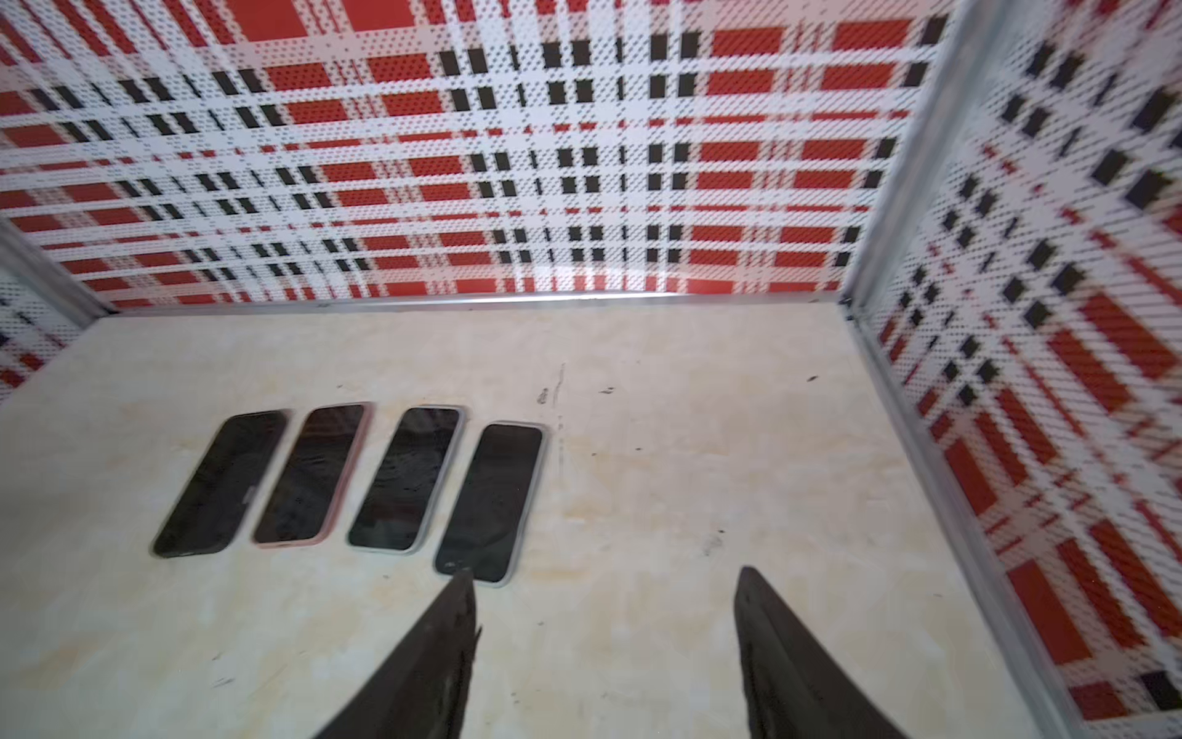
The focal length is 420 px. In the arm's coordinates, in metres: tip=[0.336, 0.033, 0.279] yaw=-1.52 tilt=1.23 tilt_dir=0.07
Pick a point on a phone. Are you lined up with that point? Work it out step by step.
Phone: at (486, 524)
Going straight down, the gripper lands at: (617, 724)
Gap right in the picture ≈ -0.114 m
Gap up in the picture ≈ 0.135 m
Picture right, in the arm's axes = (cos(yaw), sin(yaw)) = (cos(-1.52), sin(-1.52)) = (0.051, -0.999)
Picture up, in the arm's axes = (-sin(yaw), cos(yaw)) = (0.999, 0.051)
Move = gap right × picture right + gap up × picture up = -0.114 × (0.051, -0.999) + 0.135 × (0.999, 0.051) = (0.129, 0.121) m
Goal = tip + move = (0.336, 0.033) + (0.129, 0.121) = (0.465, 0.154) m
Distance to move = √(0.129² + 0.121²) = 0.177 m
Lined up (within 0.02 m)? 0.177 ≥ 0.02, so no
